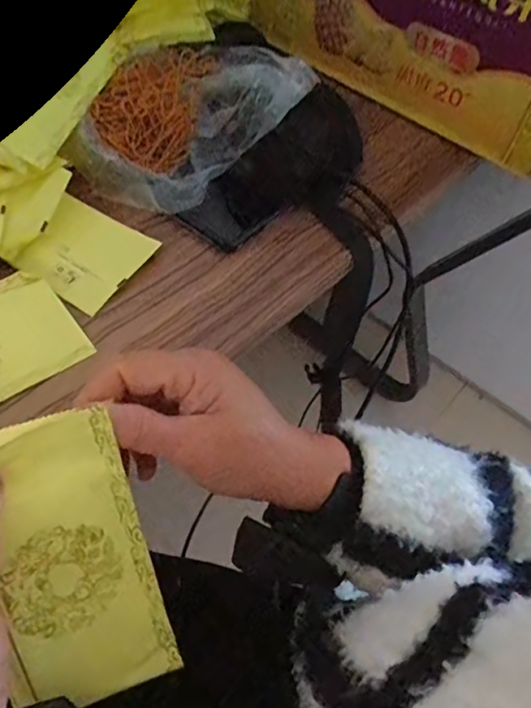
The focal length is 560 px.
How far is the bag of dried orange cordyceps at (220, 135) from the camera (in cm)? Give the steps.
Endpoints: (257, 45), (106, 198)
Physical span: about 18.7 cm
Apparent span = sqrt((257 - 106)^2 + (198 - 45)^2) = 215 px
Depth = focal length * physical span / apparent span = 560 * 18.7 / 215 = 48.7 cm
